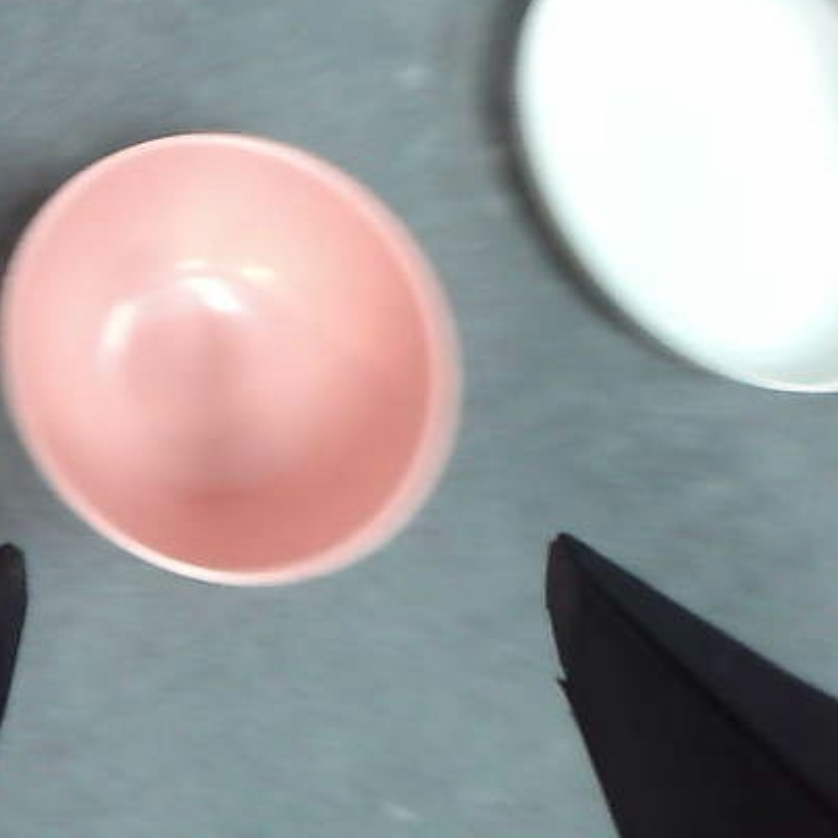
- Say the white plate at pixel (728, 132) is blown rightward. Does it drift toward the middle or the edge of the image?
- the edge
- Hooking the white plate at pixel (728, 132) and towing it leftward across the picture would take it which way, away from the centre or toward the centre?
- toward the centre
